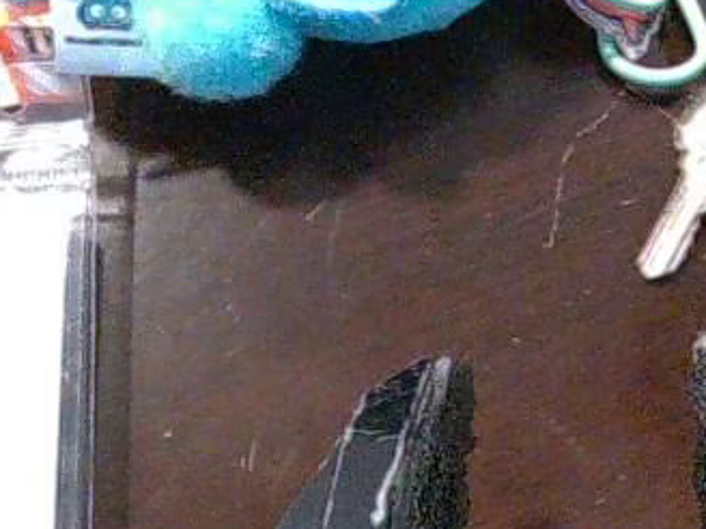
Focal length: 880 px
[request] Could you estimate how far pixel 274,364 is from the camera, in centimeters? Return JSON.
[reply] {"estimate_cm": 15.6}
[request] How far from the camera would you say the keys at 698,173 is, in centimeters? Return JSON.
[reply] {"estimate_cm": 16.5}
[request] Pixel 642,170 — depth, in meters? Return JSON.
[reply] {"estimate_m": 0.168}
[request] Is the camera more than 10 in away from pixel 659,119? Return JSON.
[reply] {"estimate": false}
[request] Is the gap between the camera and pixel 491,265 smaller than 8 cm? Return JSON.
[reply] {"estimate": false}
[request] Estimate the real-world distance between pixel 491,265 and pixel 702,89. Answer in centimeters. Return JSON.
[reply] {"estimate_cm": 5.9}
